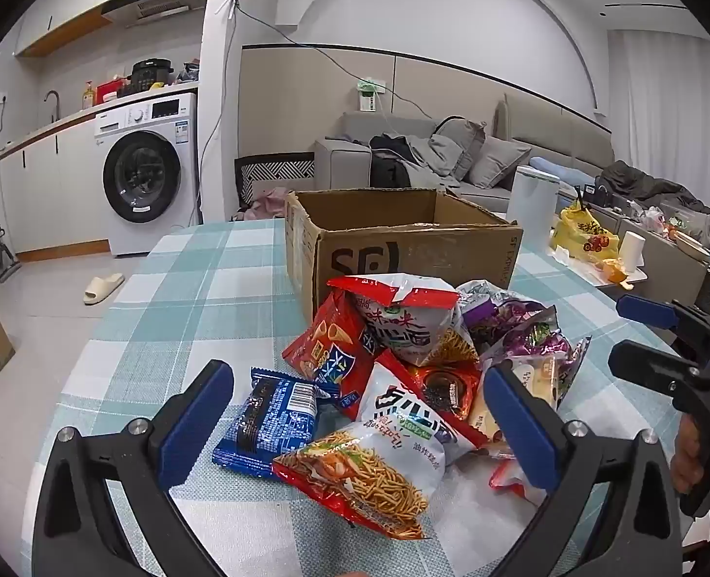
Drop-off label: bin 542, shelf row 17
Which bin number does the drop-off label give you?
Bin 542.
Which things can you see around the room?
I can see snack packets, a cardboard box, a table with a checked cloth, a sofa with cushions, a washing machine, a slipper and a curtain.
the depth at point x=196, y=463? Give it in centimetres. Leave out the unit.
18.4
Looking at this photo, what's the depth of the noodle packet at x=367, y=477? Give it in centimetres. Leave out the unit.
14.1
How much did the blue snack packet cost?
I can't tell the price of the blue packet from this view.
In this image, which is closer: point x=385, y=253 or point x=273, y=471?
point x=273, y=471
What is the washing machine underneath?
The washing machine is under the kitchen counter.
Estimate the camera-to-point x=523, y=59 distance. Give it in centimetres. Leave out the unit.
211.7
